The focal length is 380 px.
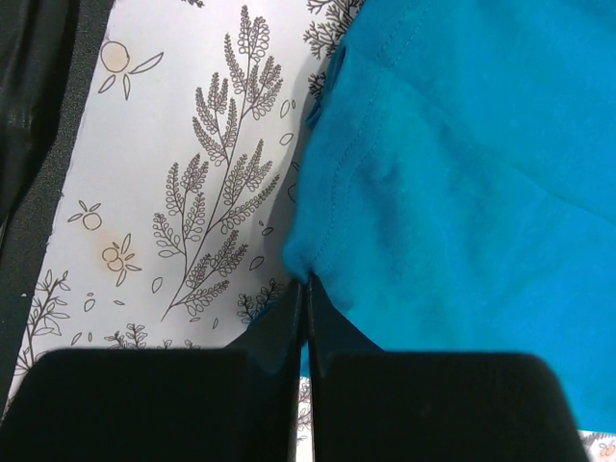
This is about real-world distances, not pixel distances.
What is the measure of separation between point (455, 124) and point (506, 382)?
0.435ft

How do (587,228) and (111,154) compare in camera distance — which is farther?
(587,228)

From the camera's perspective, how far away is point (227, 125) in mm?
127

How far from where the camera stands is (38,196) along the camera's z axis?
11.8cm

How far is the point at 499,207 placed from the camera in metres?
0.162

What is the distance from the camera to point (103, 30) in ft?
0.359

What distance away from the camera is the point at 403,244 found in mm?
152

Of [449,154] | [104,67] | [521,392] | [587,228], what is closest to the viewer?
[521,392]

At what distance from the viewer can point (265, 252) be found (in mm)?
145

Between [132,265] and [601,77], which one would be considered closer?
[132,265]

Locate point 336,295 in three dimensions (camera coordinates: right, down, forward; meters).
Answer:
(0.011, 0.024, 0.154)

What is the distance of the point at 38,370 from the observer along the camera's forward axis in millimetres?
33

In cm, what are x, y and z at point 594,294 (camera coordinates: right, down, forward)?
(15.1, 3.1, 19.7)

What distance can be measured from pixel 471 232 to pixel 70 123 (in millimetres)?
155

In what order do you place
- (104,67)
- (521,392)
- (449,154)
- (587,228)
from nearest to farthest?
1. (521,392)
2. (104,67)
3. (449,154)
4. (587,228)

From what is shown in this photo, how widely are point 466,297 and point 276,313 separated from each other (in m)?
0.109

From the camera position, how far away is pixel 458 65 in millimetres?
138

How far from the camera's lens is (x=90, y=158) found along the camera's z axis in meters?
0.119

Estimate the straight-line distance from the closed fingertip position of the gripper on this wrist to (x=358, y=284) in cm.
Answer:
2.3

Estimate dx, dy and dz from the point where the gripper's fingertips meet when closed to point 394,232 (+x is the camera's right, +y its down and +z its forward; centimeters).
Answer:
(3.5, -2.0, 0.0)

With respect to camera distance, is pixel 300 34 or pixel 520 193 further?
pixel 520 193

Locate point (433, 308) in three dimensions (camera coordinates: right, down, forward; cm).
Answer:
(5.5, 3.2, 16.7)

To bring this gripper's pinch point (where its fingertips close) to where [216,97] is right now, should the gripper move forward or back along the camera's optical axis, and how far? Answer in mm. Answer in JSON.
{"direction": "back", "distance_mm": 26}

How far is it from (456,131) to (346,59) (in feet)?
0.173

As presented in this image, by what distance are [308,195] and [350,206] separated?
18mm

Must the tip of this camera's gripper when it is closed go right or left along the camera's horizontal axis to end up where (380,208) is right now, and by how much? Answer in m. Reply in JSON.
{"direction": "right", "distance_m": 0.029}

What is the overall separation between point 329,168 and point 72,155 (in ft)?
0.273
